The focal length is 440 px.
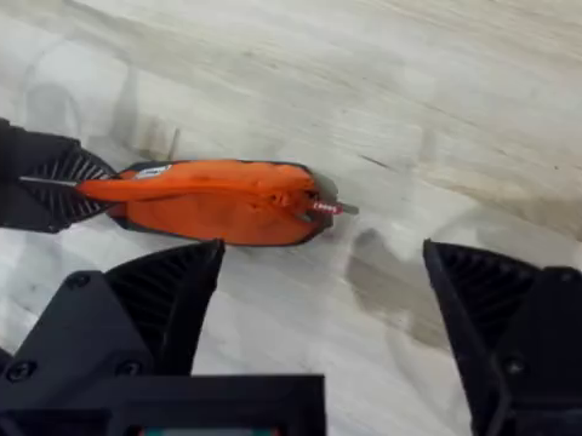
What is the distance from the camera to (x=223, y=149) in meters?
0.47

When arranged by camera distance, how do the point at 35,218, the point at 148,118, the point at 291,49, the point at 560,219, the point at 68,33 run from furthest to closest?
the point at 68,33, the point at 148,118, the point at 291,49, the point at 35,218, the point at 560,219

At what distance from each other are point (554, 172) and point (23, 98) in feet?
1.98

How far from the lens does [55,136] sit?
397 mm

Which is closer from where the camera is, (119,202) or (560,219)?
(560,219)

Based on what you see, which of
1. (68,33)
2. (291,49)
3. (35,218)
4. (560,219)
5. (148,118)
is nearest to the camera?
(560,219)

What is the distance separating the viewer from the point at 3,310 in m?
0.57

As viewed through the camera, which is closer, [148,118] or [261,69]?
[261,69]

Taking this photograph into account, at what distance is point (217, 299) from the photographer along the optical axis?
468 mm

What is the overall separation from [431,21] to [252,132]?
0.663 feet

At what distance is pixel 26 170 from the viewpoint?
0.39 m

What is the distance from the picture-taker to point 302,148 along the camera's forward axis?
17.33 inches

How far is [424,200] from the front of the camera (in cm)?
39.7

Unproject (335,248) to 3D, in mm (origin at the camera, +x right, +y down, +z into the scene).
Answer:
(43, 30, 426)

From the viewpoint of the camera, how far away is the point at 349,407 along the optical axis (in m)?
0.42

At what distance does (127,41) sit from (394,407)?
484 mm

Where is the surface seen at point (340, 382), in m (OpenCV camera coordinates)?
(0.047, 0.156, 0.421)

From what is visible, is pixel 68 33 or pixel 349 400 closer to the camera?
pixel 349 400

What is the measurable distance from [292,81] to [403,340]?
27.3 centimetres

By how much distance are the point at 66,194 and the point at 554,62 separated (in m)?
0.44

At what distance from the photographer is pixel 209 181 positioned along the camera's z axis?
0.37 metres

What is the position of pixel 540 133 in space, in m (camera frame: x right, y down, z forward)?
(0.213, -0.072, 0.365)

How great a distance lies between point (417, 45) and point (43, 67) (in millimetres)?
450
